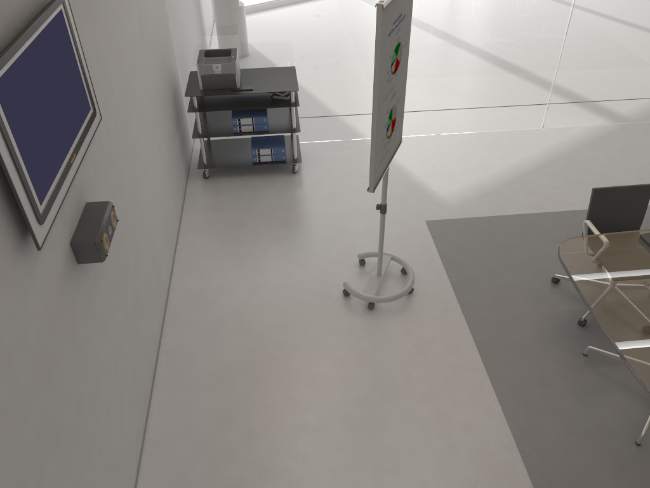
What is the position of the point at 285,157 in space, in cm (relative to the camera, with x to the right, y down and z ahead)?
(-38, -82, 534)

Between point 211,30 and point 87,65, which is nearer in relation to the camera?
point 87,65

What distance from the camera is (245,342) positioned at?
12.4 ft

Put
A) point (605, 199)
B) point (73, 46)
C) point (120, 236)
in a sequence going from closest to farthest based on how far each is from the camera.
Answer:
point (73, 46) < point (120, 236) < point (605, 199)

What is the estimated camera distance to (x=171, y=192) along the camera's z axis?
456 cm

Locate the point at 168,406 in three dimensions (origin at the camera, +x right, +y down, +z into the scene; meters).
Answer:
(-0.94, 0.98, 3.39)

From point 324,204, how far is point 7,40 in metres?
3.31

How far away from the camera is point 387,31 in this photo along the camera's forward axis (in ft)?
9.33

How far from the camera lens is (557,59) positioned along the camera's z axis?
5635mm

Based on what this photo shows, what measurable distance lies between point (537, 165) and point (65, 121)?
4523 mm

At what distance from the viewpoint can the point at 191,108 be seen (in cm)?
497

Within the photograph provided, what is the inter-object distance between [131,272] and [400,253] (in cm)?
213

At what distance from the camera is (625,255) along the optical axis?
331 cm

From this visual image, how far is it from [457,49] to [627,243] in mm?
2847

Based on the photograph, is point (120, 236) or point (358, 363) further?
point (358, 363)

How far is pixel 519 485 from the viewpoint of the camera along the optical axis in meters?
2.98

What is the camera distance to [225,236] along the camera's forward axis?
4692 mm

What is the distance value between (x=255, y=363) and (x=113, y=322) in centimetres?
107

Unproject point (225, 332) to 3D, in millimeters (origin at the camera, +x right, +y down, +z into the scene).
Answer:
(-679, 605, 3849)

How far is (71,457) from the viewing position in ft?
7.20

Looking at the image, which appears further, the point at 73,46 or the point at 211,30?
the point at 211,30

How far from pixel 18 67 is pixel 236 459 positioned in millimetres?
2232

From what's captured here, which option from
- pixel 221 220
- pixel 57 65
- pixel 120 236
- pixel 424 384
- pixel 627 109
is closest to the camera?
pixel 57 65
